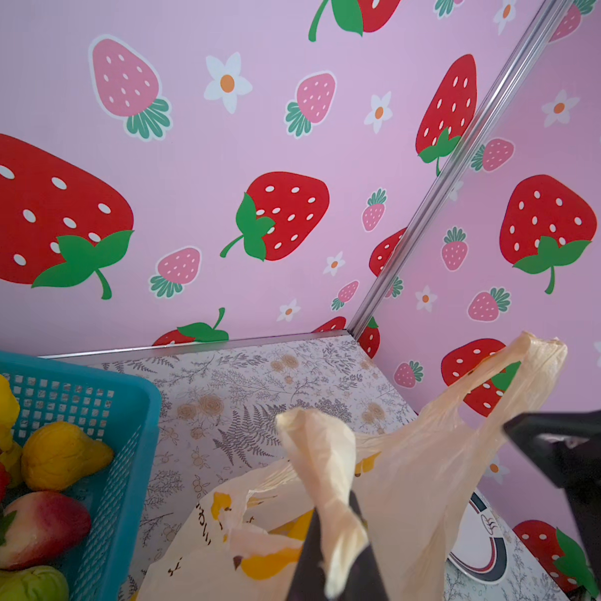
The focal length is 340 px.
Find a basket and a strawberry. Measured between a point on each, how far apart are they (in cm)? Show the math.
Basket: pixel (112, 403), depth ≈ 40.0 cm
Strawberry: pixel (26, 205), depth ≈ 38.2 cm
Offset in the image plane ≈ 23.3 cm
Depth offset = 40.0 - 38.2 = 1.8 cm
Total distance = √(offset in the image plane² + depth offset²) = √(23.3² + 1.8²) = 23.4 cm
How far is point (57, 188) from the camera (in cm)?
39.0
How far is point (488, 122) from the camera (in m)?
0.739
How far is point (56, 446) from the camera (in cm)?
34.7
